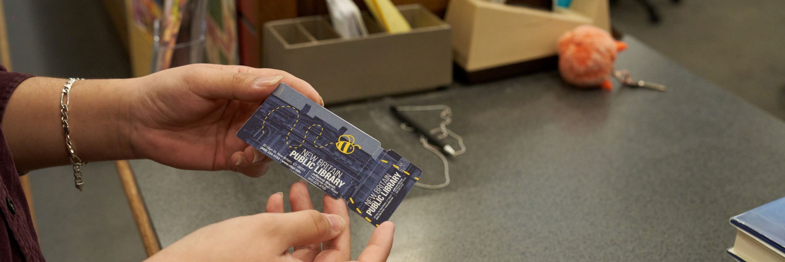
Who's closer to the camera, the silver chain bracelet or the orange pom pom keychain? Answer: silver chain bracelet
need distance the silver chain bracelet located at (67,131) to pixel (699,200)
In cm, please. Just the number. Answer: 49.2
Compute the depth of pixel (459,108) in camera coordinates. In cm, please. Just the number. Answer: 80.8
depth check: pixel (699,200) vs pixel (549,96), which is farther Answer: pixel (549,96)
